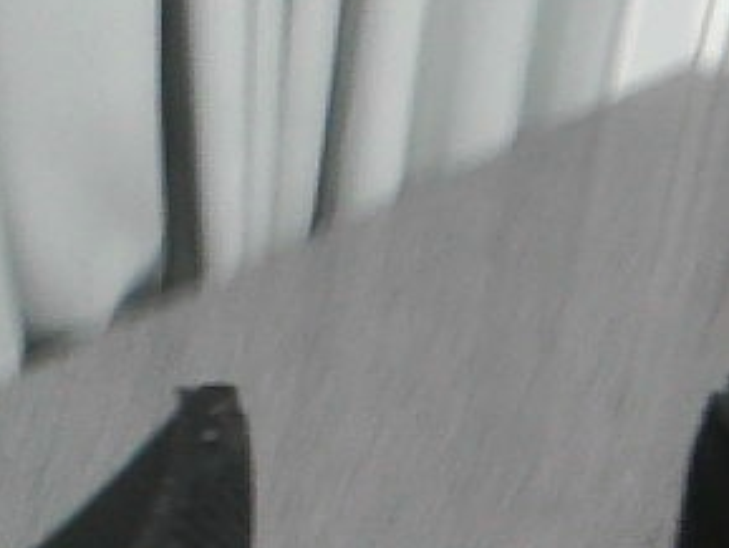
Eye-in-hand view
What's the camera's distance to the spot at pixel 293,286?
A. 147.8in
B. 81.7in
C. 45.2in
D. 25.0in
D. 25.0in
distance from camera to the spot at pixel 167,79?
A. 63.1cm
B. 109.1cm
A. 63.1cm
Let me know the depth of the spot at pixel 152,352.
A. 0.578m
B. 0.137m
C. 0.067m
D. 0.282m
A. 0.578m
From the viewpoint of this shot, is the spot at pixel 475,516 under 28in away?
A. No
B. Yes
B. Yes
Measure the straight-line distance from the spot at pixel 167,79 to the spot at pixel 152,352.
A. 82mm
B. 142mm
B. 142mm
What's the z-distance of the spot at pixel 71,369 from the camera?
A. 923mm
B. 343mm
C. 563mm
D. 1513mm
C. 563mm
